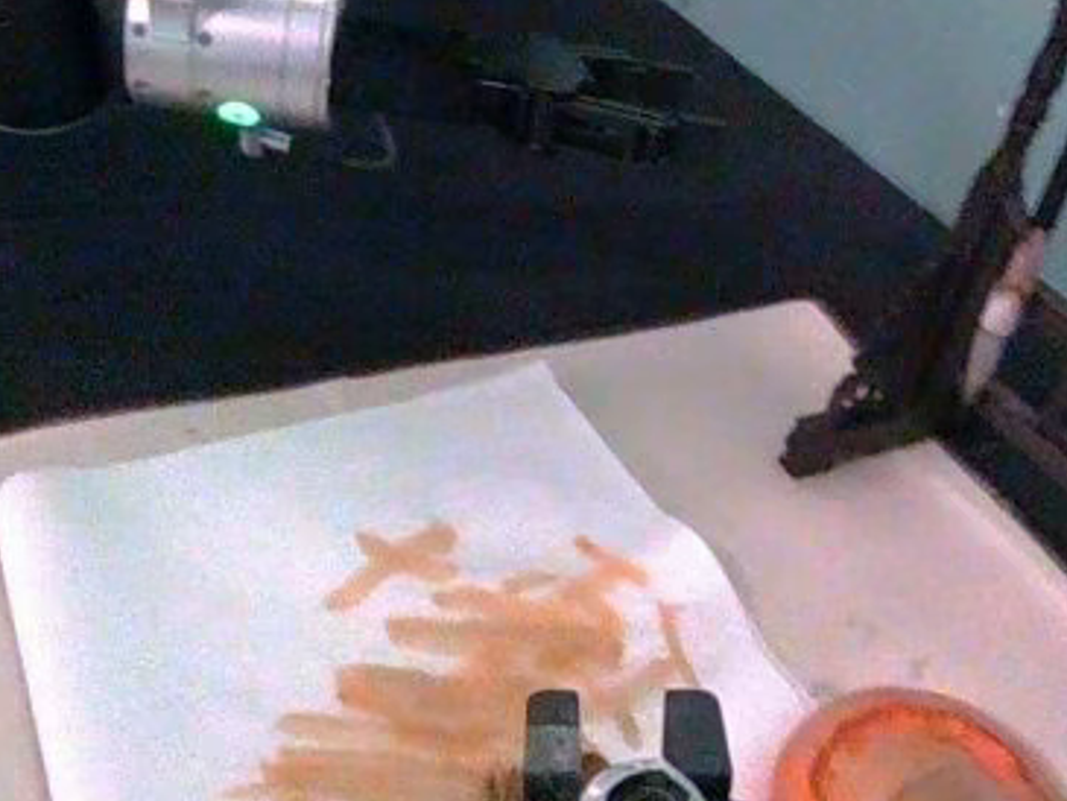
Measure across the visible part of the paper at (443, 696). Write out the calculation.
True size ≈ 22.8 cm
Endpoints: (50, 780), (754, 631)
Size in the image = √((754 - 50)² + (780 - 631)²) = 720 px
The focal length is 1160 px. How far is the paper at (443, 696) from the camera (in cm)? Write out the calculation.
Distance from the camera = focal length · true size / size in the image = 1160 · 22.8 / 720 = 36.7 cm
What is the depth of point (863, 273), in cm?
61.7
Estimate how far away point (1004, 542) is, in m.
0.462
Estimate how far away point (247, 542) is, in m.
0.414
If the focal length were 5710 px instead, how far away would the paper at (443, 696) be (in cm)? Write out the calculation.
Distance from the camera = focal length · true size / size in the image = 5710 · 22.8 / 720 = 180.8 cm
